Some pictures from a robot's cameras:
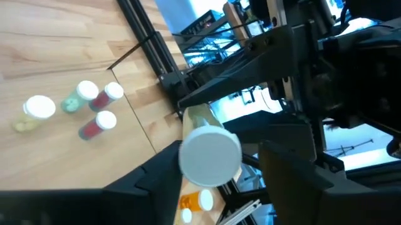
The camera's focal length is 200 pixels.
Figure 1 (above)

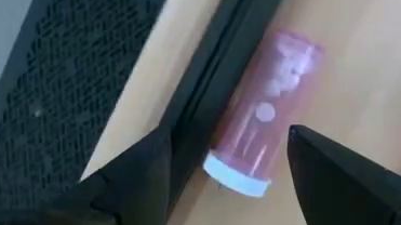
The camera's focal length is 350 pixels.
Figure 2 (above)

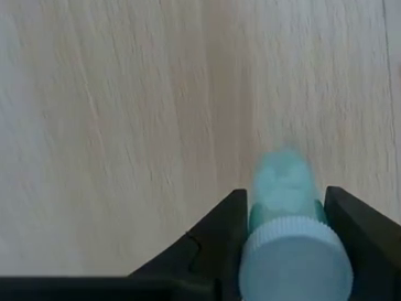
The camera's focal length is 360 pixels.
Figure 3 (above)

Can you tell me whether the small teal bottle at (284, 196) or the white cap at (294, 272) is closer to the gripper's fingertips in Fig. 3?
The small teal bottle
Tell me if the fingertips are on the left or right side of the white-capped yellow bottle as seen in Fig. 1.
Right
